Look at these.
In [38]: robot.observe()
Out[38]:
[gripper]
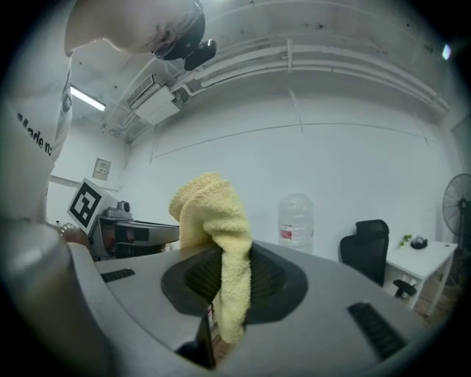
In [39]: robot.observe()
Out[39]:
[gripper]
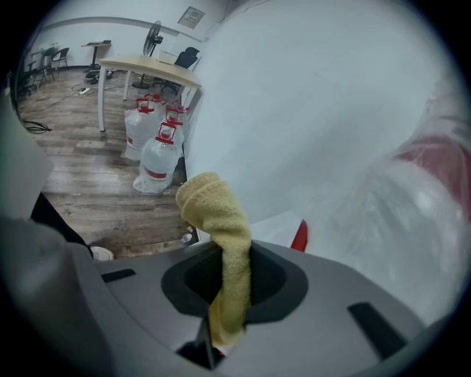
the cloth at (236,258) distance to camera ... 3 in
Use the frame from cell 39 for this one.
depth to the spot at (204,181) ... 4 in
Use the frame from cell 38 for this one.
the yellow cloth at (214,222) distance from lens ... 4 in
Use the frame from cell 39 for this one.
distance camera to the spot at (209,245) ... 3 in
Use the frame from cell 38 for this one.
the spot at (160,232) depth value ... 5 in
